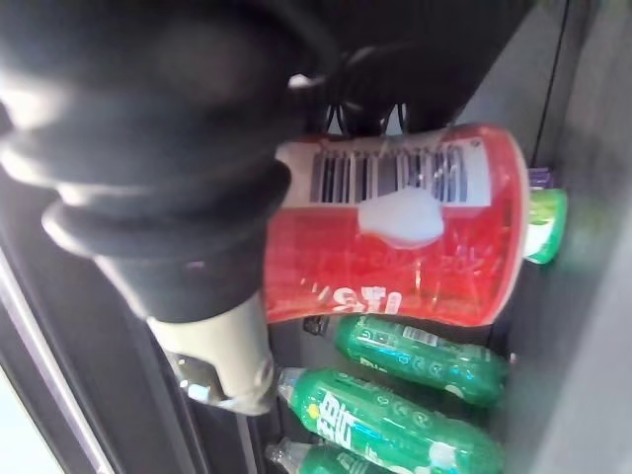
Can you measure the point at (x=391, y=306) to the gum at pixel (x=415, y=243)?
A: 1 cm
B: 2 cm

B: 2 cm

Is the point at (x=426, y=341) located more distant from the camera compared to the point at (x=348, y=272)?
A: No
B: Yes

B: Yes

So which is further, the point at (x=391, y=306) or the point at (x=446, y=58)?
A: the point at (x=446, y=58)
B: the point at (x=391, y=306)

B: the point at (x=391, y=306)

